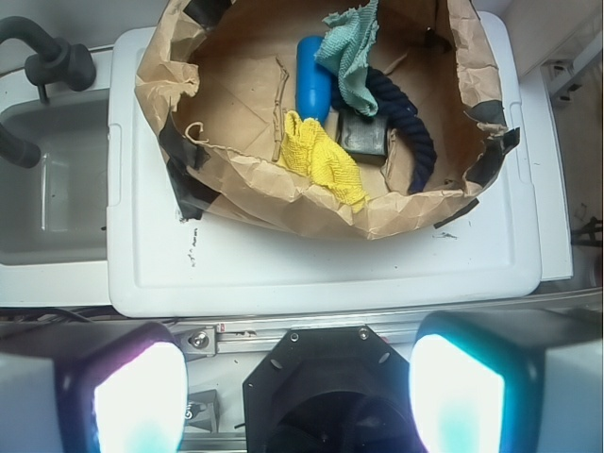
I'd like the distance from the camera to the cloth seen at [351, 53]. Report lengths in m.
about 0.24 m
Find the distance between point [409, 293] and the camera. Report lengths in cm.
about 28 cm
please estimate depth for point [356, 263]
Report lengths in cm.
about 28 cm
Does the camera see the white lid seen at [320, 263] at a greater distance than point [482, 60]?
yes
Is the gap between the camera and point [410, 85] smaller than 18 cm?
no
